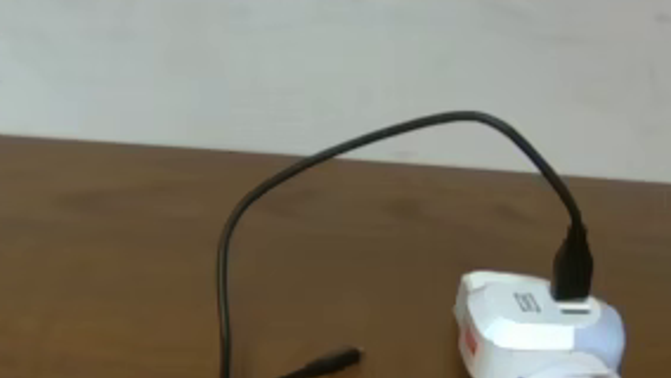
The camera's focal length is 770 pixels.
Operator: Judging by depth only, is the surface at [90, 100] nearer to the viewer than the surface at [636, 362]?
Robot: no
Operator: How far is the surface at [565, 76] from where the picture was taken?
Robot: approximately 61.1 cm
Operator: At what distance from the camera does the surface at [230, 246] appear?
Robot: approximately 49.2 cm
